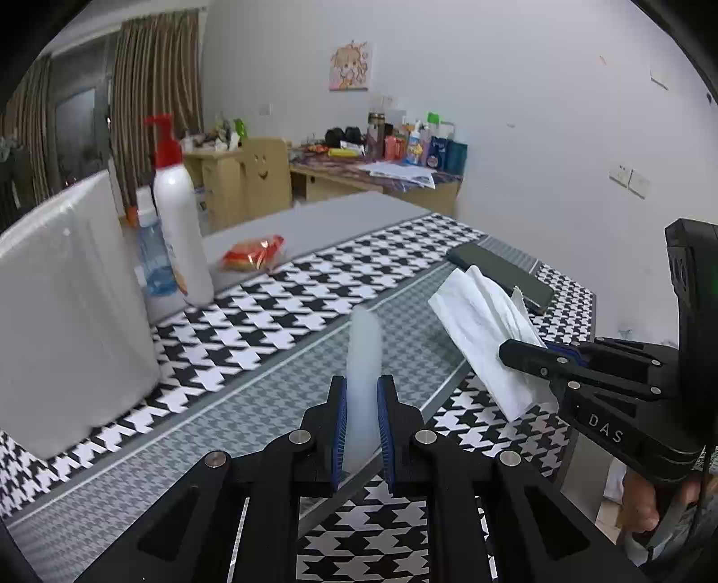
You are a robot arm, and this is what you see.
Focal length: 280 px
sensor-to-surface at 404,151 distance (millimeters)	1048
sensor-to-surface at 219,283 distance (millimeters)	290
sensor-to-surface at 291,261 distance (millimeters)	335
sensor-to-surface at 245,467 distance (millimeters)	69
